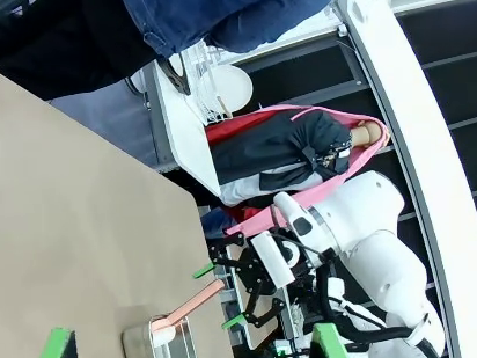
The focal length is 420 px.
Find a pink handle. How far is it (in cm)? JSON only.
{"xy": [217, 285], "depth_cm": 66.2}
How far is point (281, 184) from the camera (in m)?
2.108
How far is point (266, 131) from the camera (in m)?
2.071
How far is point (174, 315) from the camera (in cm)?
66.0
